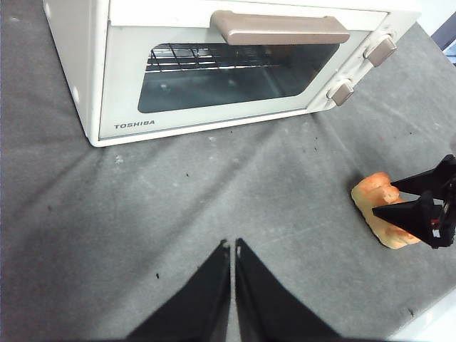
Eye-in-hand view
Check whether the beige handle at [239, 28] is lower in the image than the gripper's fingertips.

No.

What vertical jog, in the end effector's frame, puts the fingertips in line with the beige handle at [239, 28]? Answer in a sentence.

For the arm to point straight at the beige handle at [239, 28], its up/down shift in gripper coordinates is 8.6 cm up.

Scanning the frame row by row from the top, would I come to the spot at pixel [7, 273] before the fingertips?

No.

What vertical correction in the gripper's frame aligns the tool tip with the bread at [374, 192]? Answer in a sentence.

The TCP, moving up or down in the gripper's own frame to center on the bread at [374, 192], needs to go 10.8 cm down.

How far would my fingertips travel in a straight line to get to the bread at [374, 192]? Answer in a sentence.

The gap from the gripper tips to the bread at [374, 192] is around 36.2 cm.

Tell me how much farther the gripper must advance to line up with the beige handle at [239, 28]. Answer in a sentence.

The approach depth from the fingertips to the beige handle at [239, 28] is about 14.5 cm.

